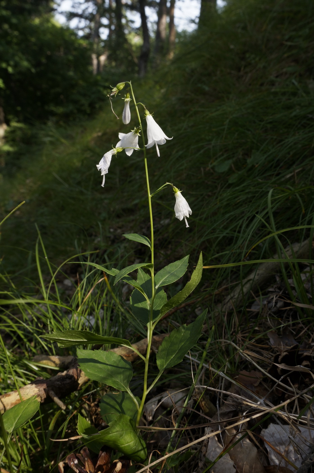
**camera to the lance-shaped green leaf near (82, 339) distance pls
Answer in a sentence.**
Along the camera's viewing axis, the lance-shaped green leaf near (82, 339) is 46.2 cm out.

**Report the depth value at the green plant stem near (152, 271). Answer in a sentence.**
The distance between the lens and the green plant stem near (152, 271) is 50.1 cm.

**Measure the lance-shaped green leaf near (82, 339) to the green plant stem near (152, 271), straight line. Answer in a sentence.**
The real-world distance between the lance-shaped green leaf near (82, 339) and the green plant stem near (152, 271) is approximately 13.2 cm.

